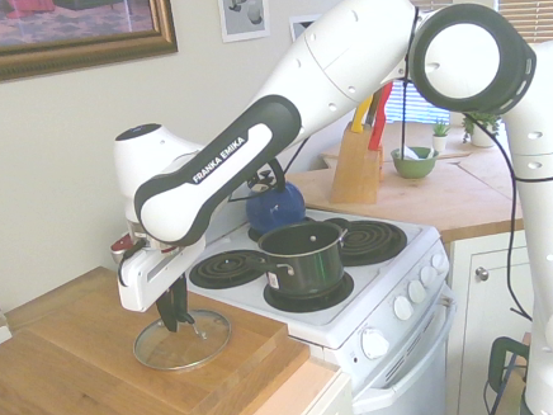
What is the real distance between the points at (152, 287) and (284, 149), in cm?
32.3
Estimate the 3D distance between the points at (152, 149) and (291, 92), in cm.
23.6
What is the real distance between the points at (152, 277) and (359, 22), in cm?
47.2
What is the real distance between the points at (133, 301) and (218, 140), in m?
0.298
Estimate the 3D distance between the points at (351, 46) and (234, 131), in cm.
16.4
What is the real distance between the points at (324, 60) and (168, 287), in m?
0.454
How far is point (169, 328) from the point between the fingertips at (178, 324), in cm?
2.0
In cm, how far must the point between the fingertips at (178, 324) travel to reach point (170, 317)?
4.1
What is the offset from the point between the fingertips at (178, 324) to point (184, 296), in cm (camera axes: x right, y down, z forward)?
1.4, -5.0, -1.1
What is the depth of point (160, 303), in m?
0.842
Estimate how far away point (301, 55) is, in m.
0.594
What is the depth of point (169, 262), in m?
0.816
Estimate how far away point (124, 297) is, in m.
0.757
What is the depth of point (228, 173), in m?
0.616
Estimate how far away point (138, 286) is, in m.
0.748
